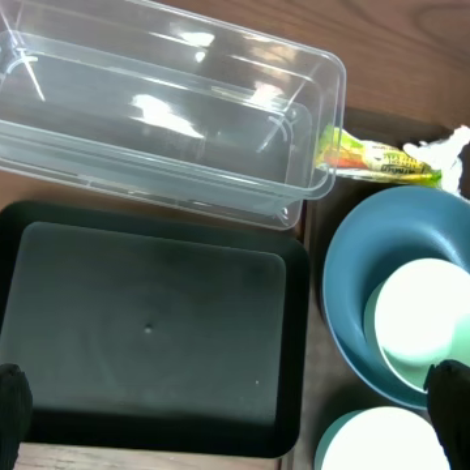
How far am I from the black tray @ (141, 311), measured at the fingertips? Round it.
30 centimetres
